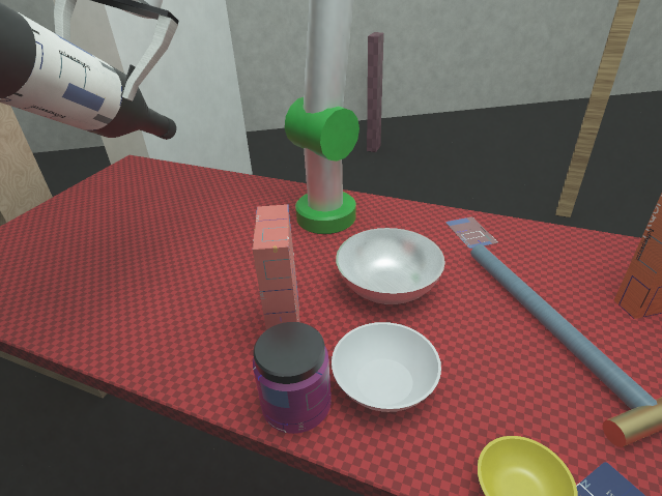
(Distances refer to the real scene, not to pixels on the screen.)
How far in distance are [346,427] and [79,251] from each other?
0.568 metres

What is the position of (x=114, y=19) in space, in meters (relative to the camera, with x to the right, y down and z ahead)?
(-0.504, -0.533, 1.040)

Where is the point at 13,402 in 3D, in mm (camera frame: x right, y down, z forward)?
(-955, 465, 1348)

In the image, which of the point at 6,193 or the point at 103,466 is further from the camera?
the point at 103,466

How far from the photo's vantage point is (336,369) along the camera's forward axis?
0.504 m

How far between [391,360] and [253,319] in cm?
19.9

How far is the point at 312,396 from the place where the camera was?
17.56 inches

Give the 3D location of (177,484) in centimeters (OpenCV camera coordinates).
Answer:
(-38.7, 59.6, 113.0)

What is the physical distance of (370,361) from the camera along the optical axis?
0.547m

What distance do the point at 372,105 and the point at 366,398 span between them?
2.286 meters

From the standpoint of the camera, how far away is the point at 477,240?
0.751 m

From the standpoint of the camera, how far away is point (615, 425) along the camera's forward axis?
44.6 cm

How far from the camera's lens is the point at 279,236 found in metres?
0.482

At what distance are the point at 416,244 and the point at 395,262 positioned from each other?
0.044 metres

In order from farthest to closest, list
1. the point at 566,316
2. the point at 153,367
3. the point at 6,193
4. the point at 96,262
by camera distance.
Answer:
the point at 6,193
the point at 96,262
the point at 566,316
the point at 153,367

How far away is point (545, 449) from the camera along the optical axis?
426mm

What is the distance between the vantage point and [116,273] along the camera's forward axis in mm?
716

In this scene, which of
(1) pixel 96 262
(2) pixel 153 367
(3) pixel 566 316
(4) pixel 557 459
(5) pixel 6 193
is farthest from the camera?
(5) pixel 6 193

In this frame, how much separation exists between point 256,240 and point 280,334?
0.102 meters

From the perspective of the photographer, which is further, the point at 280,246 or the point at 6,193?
the point at 6,193

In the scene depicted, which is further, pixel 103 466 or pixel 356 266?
pixel 103 466

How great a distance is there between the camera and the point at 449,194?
227.2 centimetres

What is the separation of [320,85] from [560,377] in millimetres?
505
